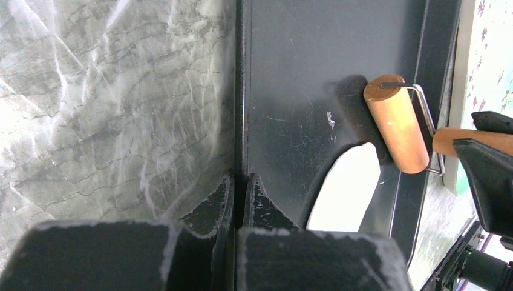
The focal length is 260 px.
In image terms, the vertical direction the black tray at (317, 46) must move to reach the wooden roller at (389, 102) is down.
Relative to the gripper, the black tray at (317, 46) is on the right.
Best lateral move for the gripper to clear the wooden roller: left.
